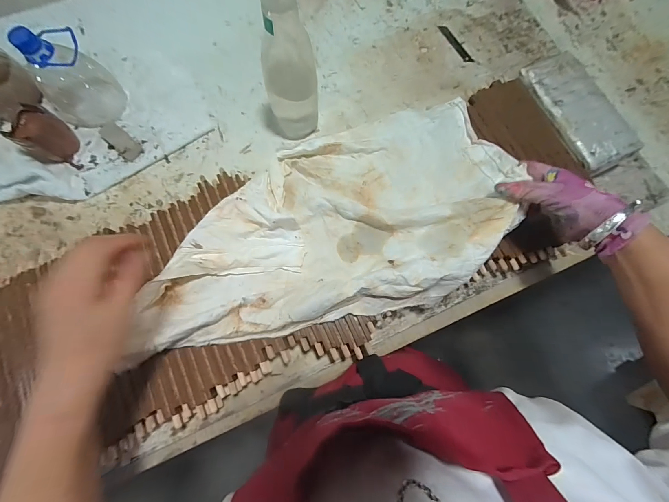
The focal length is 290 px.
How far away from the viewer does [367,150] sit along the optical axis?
1.447ft

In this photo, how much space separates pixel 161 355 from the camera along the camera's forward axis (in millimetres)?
379

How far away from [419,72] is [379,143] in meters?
0.230

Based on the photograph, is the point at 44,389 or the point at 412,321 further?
the point at 412,321

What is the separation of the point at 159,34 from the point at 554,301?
170.7cm

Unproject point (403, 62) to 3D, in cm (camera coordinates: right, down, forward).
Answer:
(13.3, -36.5, 56.3)

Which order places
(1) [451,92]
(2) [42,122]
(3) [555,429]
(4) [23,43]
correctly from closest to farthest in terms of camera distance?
1. (3) [555,429]
2. (4) [23,43]
3. (2) [42,122]
4. (1) [451,92]

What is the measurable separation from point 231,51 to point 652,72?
33.64 inches

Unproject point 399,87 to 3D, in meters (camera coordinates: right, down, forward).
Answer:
(0.122, -0.308, 0.548)

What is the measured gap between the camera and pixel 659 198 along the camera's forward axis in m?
0.504

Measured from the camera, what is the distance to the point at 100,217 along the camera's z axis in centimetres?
47.6

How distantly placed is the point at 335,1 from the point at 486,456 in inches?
30.27

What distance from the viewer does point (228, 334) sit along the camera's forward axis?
37.0 cm

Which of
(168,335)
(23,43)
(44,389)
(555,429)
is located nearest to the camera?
(555,429)

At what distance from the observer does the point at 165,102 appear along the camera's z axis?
529mm

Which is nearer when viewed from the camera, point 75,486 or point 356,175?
point 75,486

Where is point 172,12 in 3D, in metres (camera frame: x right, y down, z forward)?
(-0.325, -0.481, 0.584)

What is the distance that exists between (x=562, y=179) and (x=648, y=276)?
126 mm

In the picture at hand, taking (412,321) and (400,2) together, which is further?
(400,2)

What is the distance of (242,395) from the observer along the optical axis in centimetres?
41.3

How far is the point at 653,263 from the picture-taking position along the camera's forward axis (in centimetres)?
28.2

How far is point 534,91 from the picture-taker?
482mm

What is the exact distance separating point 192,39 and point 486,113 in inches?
22.38
